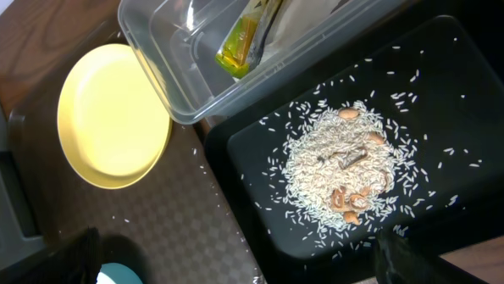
[INFO] estimated depth of the yellow plate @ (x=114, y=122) (cm): 37.1
[INFO] the black tray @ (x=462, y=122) along-axis offset from the jaw tips (cm): 15.5
[INFO] fingertip-to-yellow plate lateral offset (cm; use signs: + is right): -16.3
